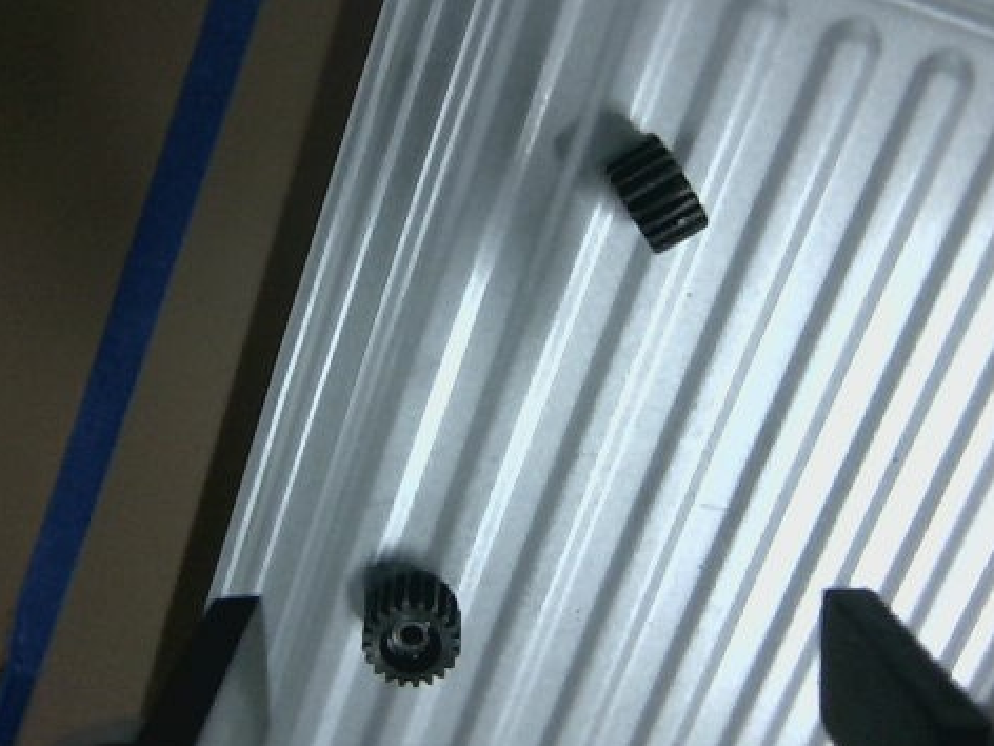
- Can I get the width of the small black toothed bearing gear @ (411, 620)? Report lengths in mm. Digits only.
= 21
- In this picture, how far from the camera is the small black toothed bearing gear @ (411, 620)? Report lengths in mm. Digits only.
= 217
